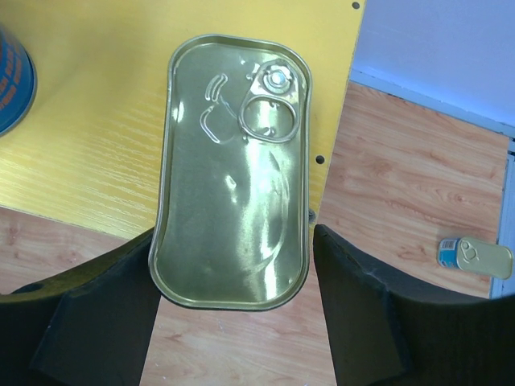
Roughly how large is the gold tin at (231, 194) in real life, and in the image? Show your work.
Real span ≈ 12.4 cm
Opposite edges: (226, 309), (239, 39)
Apparent span = √((239 - 226)² + (309 - 39)²) = 270 px
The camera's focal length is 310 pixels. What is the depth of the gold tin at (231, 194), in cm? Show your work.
Depth = focal length · real span / apparent span = 310 · 12.4 / 270 = 14.2 cm
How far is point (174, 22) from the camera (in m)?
0.172
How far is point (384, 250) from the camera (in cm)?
53.4
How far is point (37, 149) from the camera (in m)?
0.152
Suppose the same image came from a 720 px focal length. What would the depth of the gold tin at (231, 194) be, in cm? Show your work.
Depth = focal length · real span / apparent span = 720 · 12.4 / 270 = 33.1 cm
